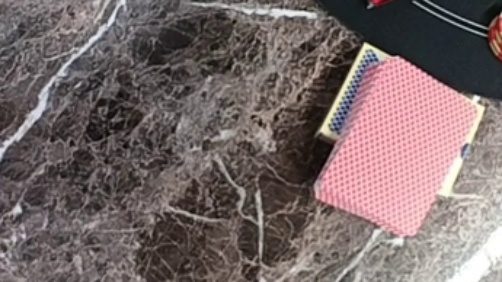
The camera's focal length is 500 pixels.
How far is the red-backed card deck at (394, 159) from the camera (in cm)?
29.7
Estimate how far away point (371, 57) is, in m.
0.31
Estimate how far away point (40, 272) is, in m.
0.28
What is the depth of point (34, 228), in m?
0.28
